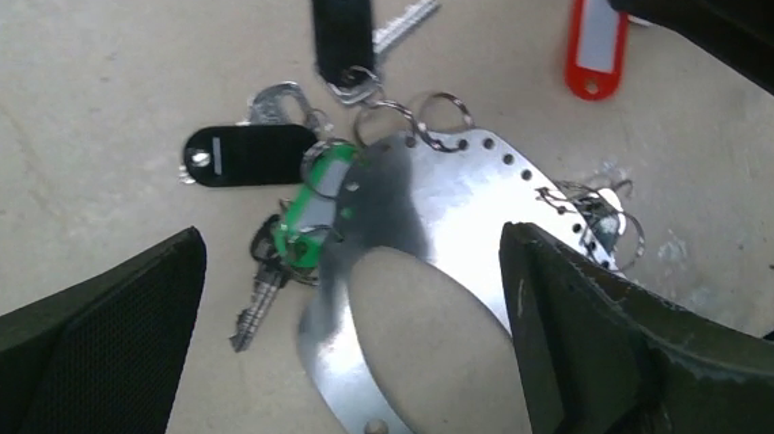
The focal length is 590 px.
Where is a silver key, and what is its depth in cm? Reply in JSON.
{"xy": [401, 26], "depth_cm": 21.7}
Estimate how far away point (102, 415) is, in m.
0.09
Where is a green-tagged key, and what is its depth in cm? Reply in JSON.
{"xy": [308, 213], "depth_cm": 21.0}
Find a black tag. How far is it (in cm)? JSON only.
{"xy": [236, 155], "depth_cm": 20.7}
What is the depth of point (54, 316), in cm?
8.8
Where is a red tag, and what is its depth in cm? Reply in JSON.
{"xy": [596, 46], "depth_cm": 22.2}
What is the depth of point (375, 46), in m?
0.21
